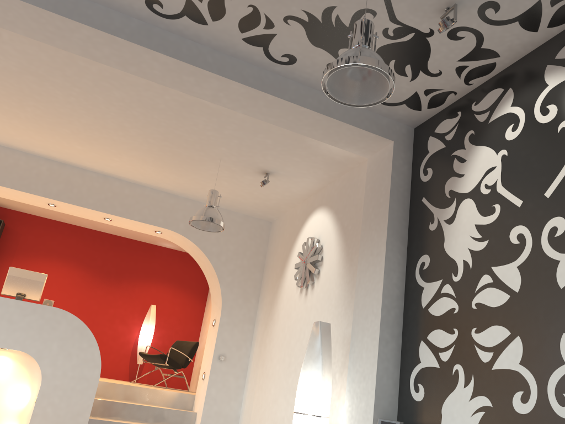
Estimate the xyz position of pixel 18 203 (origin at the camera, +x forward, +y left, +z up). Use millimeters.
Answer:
(8181, 4414, 143)

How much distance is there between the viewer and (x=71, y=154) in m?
5.95

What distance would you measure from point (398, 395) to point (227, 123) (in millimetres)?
2816

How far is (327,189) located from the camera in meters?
5.66

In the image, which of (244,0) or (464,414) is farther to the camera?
(244,0)

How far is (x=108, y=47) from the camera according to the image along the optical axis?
3.52 m

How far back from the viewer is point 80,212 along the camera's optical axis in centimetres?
640

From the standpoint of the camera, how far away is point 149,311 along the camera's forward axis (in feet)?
29.0

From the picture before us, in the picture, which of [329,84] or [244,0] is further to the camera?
[244,0]

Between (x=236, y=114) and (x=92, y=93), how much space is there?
1356 millimetres

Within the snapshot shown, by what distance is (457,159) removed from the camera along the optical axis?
143 inches

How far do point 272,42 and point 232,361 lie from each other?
4343 millimetres

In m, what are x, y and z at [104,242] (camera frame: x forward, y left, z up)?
(9.06, 3.29, -0.57)

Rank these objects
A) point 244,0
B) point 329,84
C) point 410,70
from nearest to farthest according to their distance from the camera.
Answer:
point 329,84, point 244,0, point 410,70

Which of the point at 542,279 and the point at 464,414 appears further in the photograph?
the point at 464,414

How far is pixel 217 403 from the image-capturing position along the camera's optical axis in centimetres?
620

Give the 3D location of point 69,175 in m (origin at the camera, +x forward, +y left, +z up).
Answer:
(6.23, 2.71, 0.47)

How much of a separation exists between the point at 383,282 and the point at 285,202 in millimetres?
2823

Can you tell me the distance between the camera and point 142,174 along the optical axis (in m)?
6.19

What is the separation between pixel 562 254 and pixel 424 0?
65.9 inches

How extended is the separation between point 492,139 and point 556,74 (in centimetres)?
55

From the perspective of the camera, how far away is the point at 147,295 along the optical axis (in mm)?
9108

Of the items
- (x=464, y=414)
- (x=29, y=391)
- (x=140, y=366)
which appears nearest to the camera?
(x=464, y=414)
